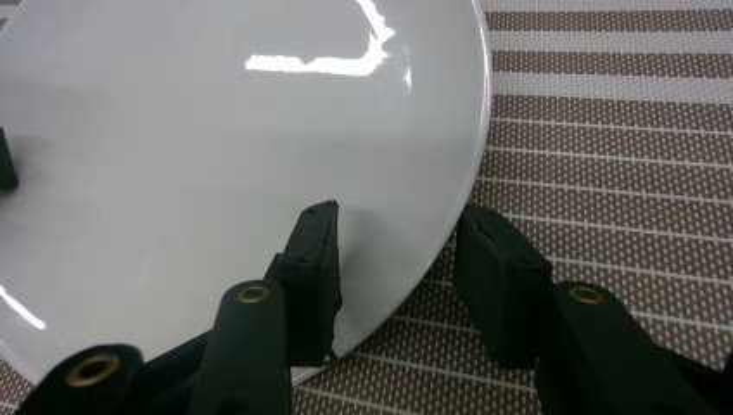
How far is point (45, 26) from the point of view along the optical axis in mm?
164

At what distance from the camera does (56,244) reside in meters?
0.132

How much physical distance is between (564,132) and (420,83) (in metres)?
0.058

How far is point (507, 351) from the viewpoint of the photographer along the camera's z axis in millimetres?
73

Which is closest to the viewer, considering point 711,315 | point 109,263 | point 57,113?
point 711,315

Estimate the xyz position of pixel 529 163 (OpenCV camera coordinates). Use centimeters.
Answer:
(5.7, -1.5, 12.9)

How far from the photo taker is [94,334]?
107 millimetres

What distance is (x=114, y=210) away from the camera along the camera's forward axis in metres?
0.139

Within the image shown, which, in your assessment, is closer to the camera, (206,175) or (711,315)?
(711,315)

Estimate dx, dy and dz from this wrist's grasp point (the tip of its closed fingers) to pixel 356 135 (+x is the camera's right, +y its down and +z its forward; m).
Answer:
(-0.012, -0.029, 0.006)

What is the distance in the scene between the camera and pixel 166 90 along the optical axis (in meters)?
0.160

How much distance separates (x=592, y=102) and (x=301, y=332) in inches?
5.06

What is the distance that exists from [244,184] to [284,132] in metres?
0.023

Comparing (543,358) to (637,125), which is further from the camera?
(637,125)

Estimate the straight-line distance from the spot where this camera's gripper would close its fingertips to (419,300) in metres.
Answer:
0.024

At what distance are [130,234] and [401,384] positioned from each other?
0.342ft

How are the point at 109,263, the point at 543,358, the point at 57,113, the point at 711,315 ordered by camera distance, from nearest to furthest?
1. the point at 543,358
2. the point at 711,315
3. the point at 109,263
4. the point at 57,113

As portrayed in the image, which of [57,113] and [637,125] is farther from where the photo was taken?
[57,113]

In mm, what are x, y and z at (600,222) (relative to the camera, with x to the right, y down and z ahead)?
(74, 5, 117)

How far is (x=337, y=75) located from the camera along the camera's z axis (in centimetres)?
13.3

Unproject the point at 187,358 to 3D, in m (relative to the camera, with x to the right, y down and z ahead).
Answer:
(-0.031, 0.026, 0.064)

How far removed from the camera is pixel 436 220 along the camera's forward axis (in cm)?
9.1

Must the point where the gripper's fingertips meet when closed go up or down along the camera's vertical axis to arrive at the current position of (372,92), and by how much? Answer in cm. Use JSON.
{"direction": "up", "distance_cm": 4.4}

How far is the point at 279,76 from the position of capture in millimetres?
144

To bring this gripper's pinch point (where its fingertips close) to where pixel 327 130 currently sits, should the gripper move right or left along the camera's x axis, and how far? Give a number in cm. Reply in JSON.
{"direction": "left", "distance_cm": 2.2}

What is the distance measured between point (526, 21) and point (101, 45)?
18.6 centimetres

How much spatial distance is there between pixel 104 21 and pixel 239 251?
0.448 feet
